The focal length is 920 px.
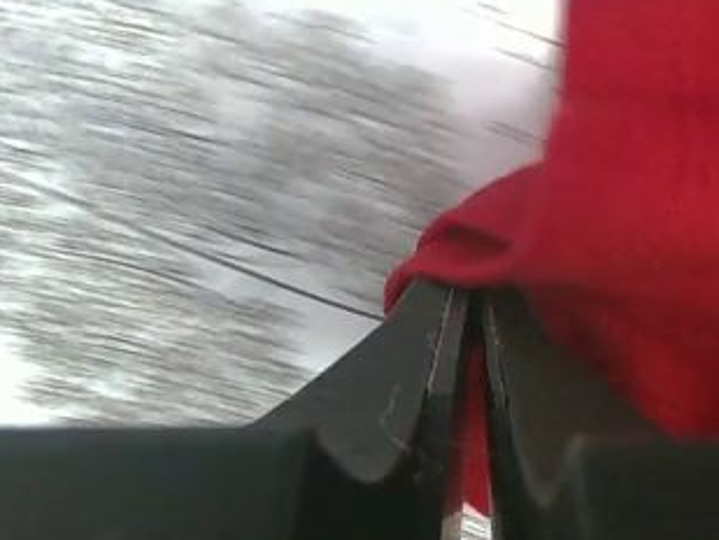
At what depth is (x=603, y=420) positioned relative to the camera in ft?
0.270

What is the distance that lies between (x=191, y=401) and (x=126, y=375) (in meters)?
0.013

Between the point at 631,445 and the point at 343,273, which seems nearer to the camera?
the point at 631,445

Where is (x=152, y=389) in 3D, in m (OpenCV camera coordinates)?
(-0.038, 0.022, 0.179)

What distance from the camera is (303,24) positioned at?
140 millimetres

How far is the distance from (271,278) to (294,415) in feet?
0.253

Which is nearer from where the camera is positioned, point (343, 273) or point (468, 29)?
point (468, 29)

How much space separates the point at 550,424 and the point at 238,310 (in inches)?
3.69

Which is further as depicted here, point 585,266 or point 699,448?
point 585,266

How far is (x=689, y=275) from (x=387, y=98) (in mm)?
54

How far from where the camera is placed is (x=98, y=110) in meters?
0.155

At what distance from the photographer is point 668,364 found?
0.468 ft

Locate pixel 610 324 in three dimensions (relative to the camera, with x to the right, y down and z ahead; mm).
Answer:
(40, 9, 142)

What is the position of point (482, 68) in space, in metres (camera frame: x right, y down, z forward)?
(0.019, -0.031, 0.137)

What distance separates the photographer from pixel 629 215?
5.13 inches

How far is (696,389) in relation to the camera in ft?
0.468

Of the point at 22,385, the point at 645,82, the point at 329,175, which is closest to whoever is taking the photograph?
the point at 645,82

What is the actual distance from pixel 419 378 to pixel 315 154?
2.52 inches

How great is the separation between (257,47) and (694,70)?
2.65 inches

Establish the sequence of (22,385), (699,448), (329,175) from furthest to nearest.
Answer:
(22,385)
(329,175)
(699,448)

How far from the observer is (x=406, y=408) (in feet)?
0.289

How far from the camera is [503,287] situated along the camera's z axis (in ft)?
0.429

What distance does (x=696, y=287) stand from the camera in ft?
0.432
